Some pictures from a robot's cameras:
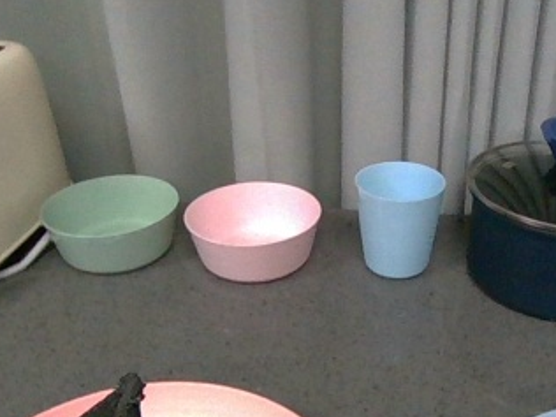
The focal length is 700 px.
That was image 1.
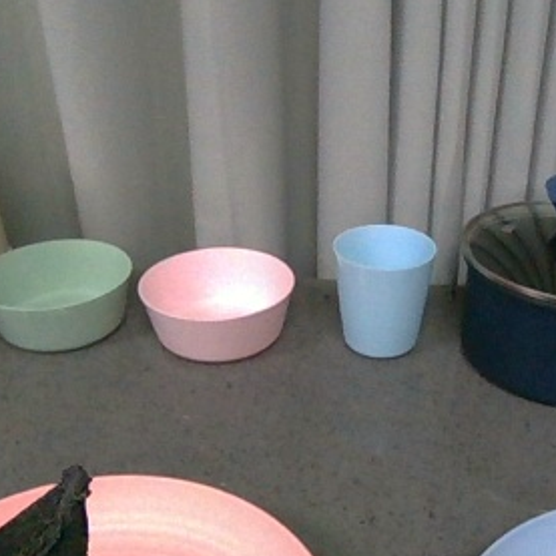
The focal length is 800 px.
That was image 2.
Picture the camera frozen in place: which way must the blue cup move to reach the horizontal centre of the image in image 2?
left

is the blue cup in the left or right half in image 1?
right

